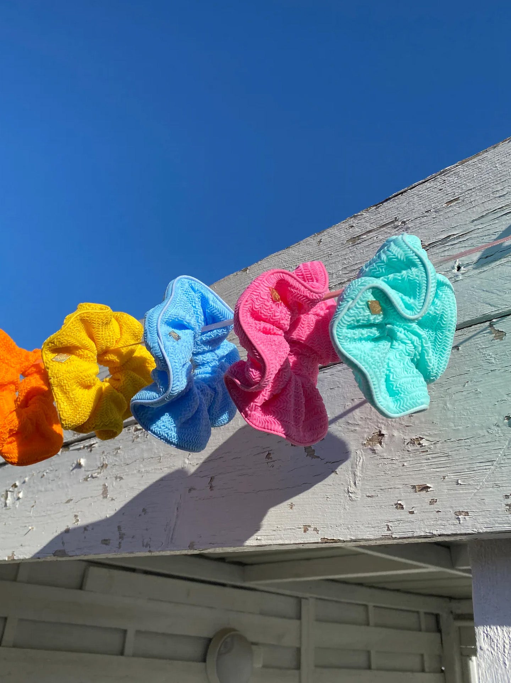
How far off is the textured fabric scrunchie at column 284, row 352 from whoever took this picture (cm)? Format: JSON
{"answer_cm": 61.0}
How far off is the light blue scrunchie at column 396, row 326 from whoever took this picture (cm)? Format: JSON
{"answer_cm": 57.8}
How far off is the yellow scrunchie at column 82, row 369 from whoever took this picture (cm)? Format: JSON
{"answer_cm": 70.7}
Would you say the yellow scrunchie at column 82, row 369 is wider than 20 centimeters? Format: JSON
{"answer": false}
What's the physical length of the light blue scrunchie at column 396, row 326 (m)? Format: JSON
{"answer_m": 0.130}
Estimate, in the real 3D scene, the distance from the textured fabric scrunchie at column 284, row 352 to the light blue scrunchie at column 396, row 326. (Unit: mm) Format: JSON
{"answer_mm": 88}
